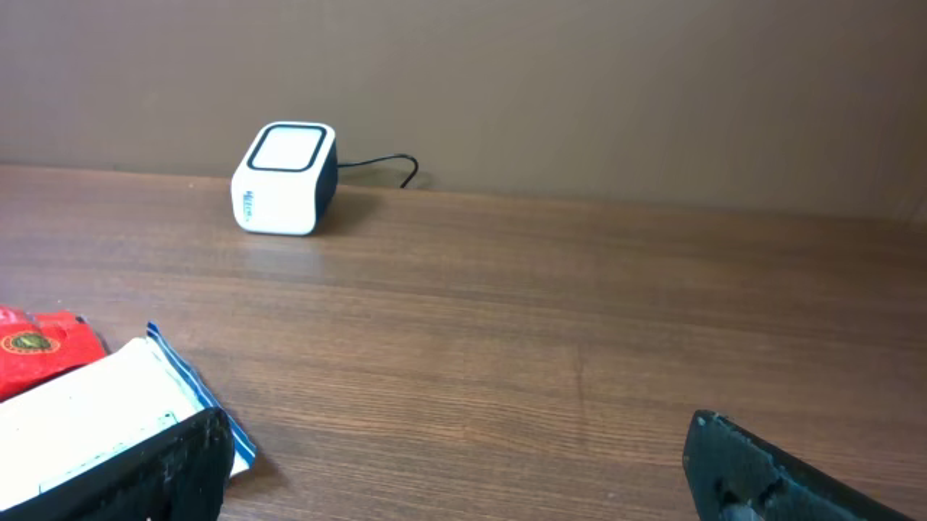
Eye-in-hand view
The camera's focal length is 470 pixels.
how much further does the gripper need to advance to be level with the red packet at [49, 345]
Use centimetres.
18.0 cm
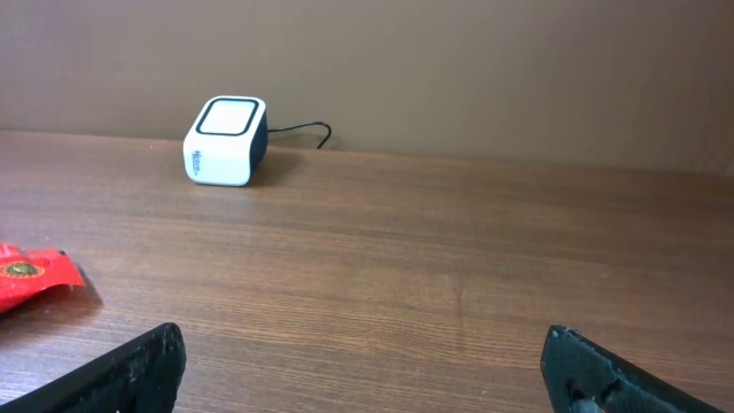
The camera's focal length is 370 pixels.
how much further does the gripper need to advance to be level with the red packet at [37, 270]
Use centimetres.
18.2 cm
